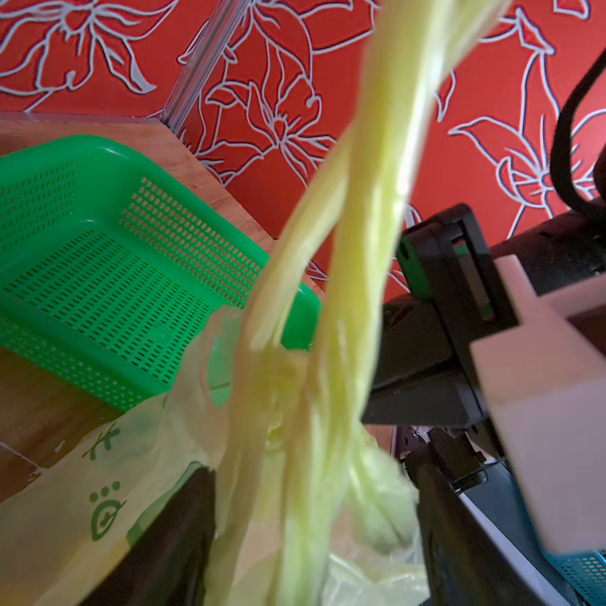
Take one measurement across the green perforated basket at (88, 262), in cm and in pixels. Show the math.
Actual span ≈ 24.4 cm
Edge pixels: (2, 346), (150, 161)
Span in pixels = √((150 − 2)² + (346 − 161)²) = 237 px
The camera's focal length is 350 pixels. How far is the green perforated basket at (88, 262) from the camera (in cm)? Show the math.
Distance from the camera = focal length × actual span / span in pixels = 350 × 24.4 / 237 = 36.0 cm
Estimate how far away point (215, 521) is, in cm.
9.0
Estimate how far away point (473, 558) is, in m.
0.064
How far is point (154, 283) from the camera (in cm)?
44.7
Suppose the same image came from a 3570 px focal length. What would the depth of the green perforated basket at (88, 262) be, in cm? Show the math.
Distance from the camera = focal length × actual span / span in pixels = 3570 × 24.4 / 237 = 367.5 cm
